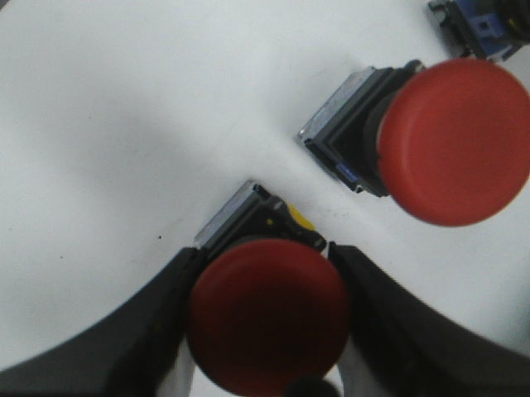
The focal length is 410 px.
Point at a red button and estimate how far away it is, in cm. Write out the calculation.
Position in the image: (453, 148)
Edge pixels: (454, 59), (454, 225)
Apparent size = 225 - 59 = 166 px
Physical size ≈ 3.8 cm
Depth = focal length · physical size / apparent size = 410 · 3.8 / 166 = 9.4 cm
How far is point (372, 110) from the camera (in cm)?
11.5
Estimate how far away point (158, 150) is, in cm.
15.5
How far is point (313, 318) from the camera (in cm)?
9.4
